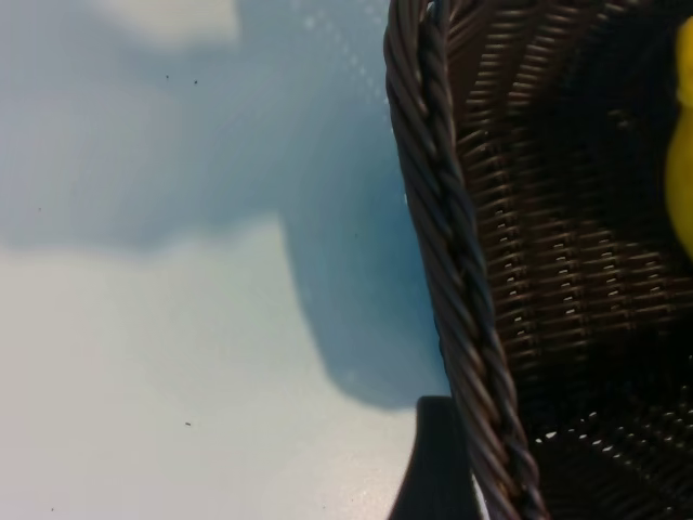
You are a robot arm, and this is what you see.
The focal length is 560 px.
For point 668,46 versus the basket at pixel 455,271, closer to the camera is the basket at pixel 455,271.
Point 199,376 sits 15cm from the camera.
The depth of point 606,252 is 16cm.
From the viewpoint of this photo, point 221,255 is 15cm away.
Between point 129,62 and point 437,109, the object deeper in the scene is point 129,62.
